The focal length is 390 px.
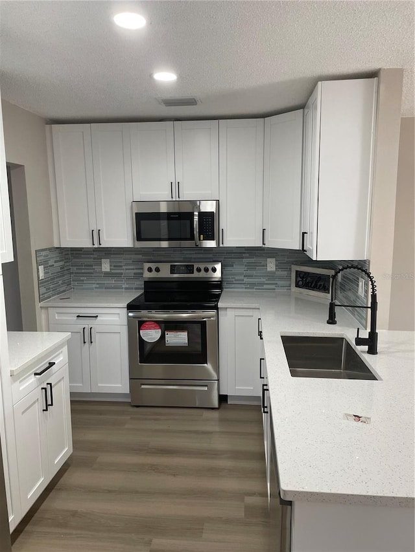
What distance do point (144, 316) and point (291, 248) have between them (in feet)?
4.26

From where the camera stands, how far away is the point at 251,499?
7.11 feet

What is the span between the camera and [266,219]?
3248 mm

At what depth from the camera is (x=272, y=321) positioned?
2.55 metres

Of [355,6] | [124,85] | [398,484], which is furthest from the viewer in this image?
[124,85]

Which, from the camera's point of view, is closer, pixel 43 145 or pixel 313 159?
pixel 313 159

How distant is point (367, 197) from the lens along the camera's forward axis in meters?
2.30

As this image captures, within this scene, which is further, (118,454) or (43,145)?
(43,145)

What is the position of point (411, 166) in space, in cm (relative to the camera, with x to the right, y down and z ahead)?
(161, -87, 306)

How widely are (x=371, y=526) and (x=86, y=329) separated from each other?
106 inches

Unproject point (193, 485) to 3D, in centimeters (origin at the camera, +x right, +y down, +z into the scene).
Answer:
(-8, 125, 231)

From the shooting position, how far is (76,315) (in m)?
3.28

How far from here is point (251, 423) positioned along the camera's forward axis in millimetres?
2967

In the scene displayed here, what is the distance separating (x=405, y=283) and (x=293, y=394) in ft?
6.97

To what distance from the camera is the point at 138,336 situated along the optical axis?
3.19 meters

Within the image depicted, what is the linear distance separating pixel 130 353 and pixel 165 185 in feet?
4.73

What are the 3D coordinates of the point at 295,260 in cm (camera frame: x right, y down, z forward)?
(81, -14, 359)

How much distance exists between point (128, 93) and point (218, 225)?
4.04ft

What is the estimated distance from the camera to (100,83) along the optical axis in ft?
7.61

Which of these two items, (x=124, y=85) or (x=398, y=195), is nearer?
(x=124, y=85)

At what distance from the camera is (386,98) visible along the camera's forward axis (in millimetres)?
2170

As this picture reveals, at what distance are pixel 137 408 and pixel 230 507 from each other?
1.35m

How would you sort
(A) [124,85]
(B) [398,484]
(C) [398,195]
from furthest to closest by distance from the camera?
1. (C) [398,195]
2. (A) [124,85]
3. (B) [398,484]
